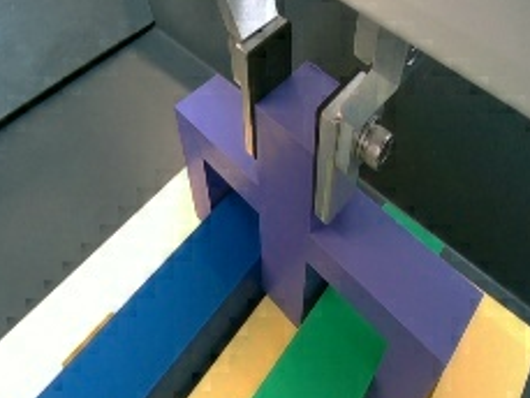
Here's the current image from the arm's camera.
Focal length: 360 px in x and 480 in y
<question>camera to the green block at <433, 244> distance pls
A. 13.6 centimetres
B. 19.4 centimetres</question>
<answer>B</answer>
